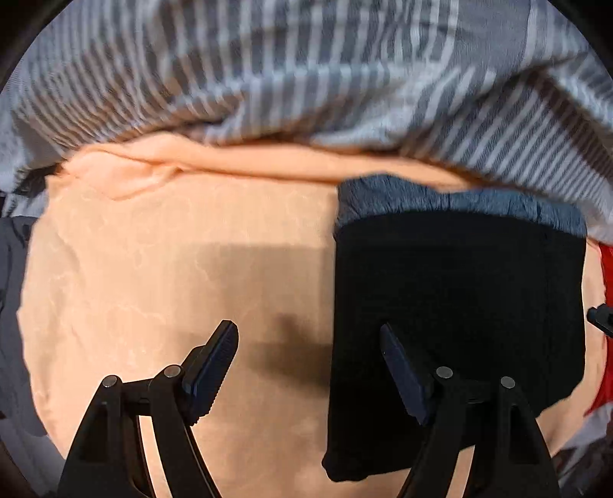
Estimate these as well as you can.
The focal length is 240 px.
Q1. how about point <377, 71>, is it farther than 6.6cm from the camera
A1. Yes

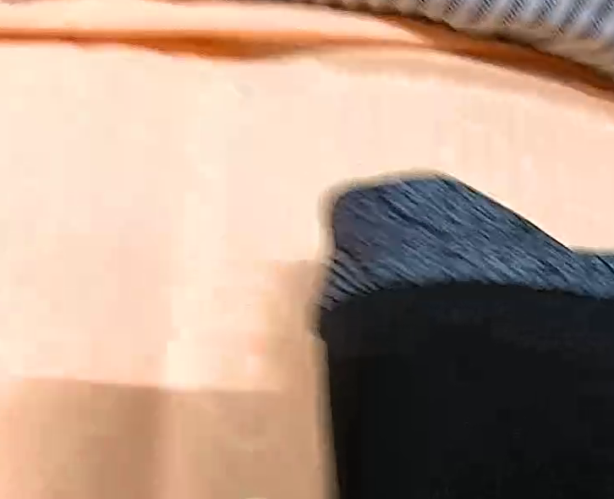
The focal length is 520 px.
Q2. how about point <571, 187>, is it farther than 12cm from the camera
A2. Yes

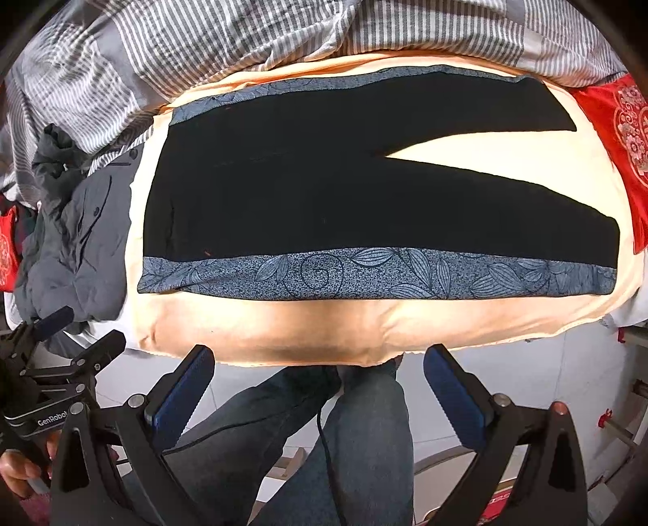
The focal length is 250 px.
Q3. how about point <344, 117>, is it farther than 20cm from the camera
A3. Yes

